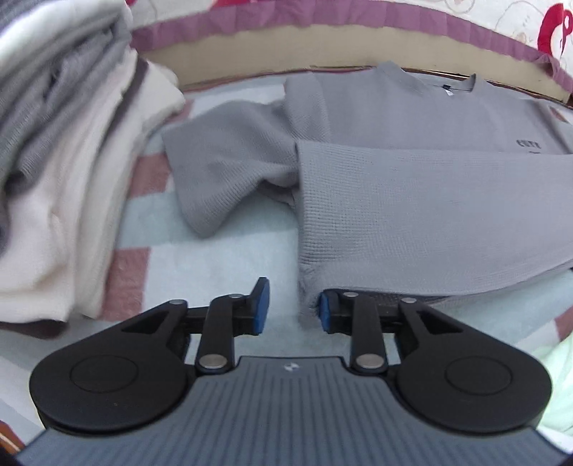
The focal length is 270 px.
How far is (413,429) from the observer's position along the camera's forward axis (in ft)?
0.123

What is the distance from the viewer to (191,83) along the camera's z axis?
1.223 ft

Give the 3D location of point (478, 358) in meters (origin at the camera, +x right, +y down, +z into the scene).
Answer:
(0.053, 0.035, 0.054)

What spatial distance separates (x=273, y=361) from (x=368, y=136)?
10.42 inches

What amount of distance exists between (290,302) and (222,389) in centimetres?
13.7

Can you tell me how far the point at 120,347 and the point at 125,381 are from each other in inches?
0.63

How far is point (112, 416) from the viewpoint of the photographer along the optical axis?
0.119ft

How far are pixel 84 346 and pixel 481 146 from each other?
39.7 cm

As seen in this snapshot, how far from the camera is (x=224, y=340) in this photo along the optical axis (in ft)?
0.235

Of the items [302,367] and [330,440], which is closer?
[330,440]

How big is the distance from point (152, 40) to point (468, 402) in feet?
1.631

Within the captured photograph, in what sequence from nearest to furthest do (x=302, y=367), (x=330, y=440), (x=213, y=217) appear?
(x=330, y=440) < (x=302, y=367) < (x=213, y=217)

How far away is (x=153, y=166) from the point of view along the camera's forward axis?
27.4 centimetres

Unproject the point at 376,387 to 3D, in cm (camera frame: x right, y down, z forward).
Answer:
(2.0, 3.6, 5.2)

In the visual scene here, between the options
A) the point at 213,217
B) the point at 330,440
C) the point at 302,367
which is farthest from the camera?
the point at 213,217

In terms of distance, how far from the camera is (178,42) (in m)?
0.313

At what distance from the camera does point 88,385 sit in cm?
4.2

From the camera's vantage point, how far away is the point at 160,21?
0.276 m

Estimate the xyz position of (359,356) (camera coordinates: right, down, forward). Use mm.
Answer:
(18, 33, 64)

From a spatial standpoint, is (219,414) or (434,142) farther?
(434,142)

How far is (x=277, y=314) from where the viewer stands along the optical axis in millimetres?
182

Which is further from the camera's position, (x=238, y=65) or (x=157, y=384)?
(x=238, y=65)
